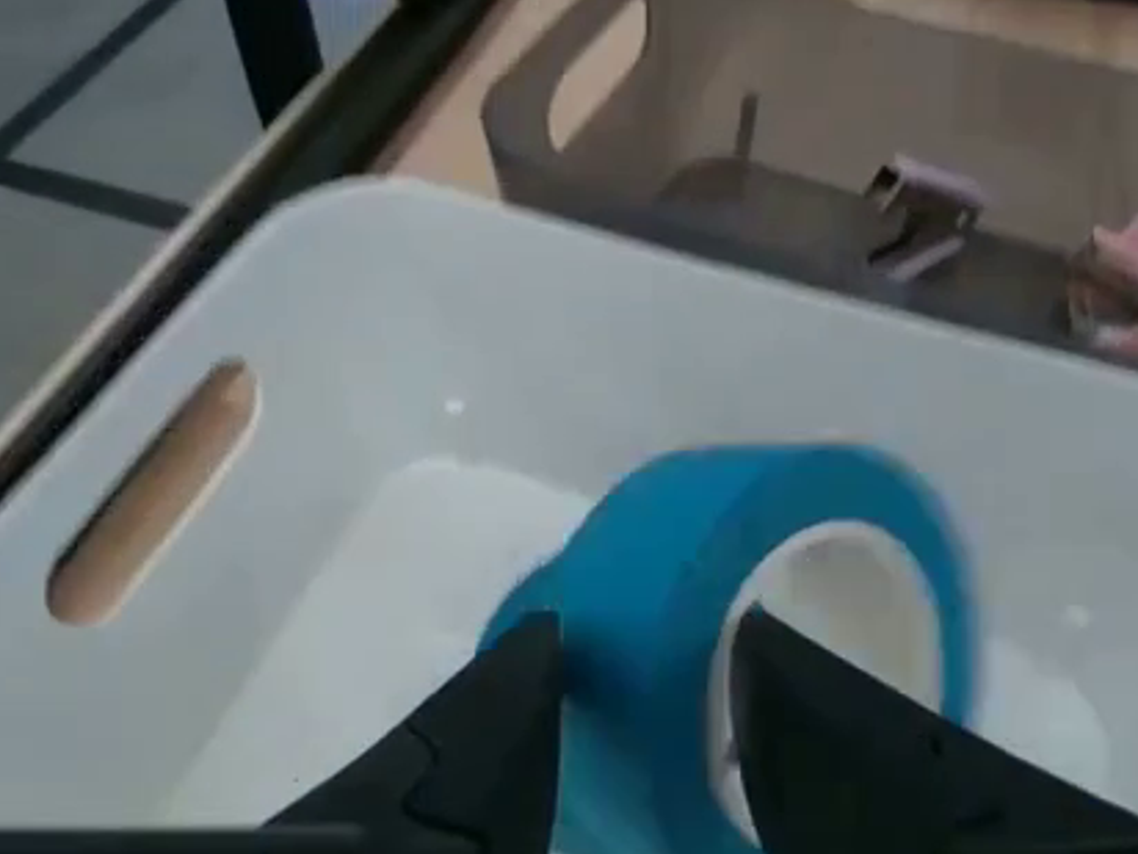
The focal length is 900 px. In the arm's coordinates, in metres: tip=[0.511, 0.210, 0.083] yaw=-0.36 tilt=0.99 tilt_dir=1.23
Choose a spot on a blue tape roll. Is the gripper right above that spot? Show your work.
Blue tape roll: at (644, 540)
Spot straight below the gripper: (652, 649)
Gap right in the picture ≈ -0.001 m
Gap up in the picture ≈ 0.007 m
Picture right, in the arm's axes = (cos(yaw), sin(yaw)) = (cos(-0.36), sin(-0.36)) = (0.936, -0.352)
Picture up, in the arm's axes = (-sin(yaw), cos(yaw)) = (0.352, 0.936)
Move = gap right × picture right + gap up × picture up = -0.001 × (0.936, -0.352) + 0.007 × (0.352, 0.936) = (0.002, 0.007) m
New position = tip + move = (0.511, 0.210) + (0.002, 0.007) = (0.513, 0.217) m
Length of the move = √(0.002² + 0.007²) = 0.007 m
Lined up (within 0.02 m)? 0.007 < 0.02, so yes
